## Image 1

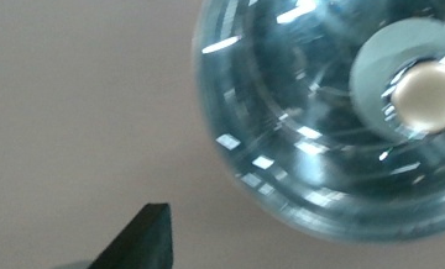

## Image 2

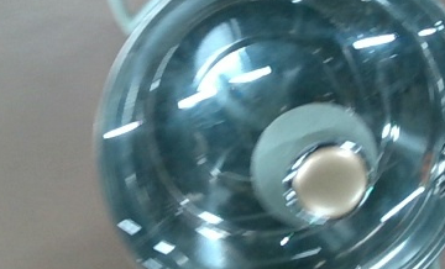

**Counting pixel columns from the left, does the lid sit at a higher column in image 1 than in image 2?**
Yes

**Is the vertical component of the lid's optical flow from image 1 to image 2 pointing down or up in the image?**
Down

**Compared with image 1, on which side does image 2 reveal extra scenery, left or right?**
Right

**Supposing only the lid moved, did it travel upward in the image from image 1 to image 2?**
No

